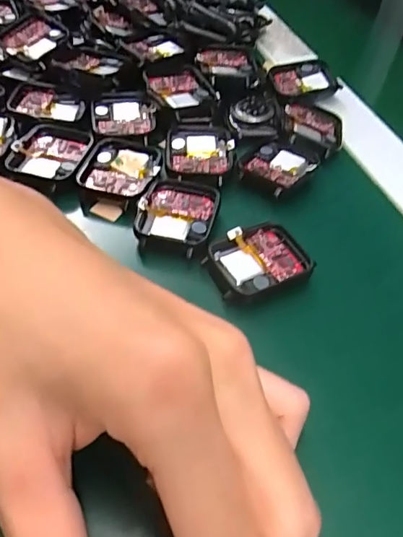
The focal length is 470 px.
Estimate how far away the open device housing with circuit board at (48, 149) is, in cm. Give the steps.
Opposite edges: (11, 144), (84, 159)
Real size ≈ 4.0 cm
Size in the image = √((84 − 11)² + (159 − 144)²) = 75 px
Distance from the camera = focal length × real size / size in the image = 470 × 4.0 / 75 = 25.1 cm
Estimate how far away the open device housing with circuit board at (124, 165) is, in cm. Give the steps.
Opposite edges: (85, 161), (158, 176)
Real size ≈ 3.9 cm
Size in the image = √((158 − 85)² + (176 − 161)²) = 75 px
Distance from the camera = focal length × real size / size in the image = 470 × 3.9 / 75 = 24.4 cm
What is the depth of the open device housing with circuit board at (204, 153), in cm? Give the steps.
Opposite edges: (165, 150), (234, 150)
Real size ≈ 3.8 cm
Size in the image = 234 − 165 = 69 px
Distance from the camera = focal length × real size / size in the image = 470 × 3.8 / 69 = 25.9 cm
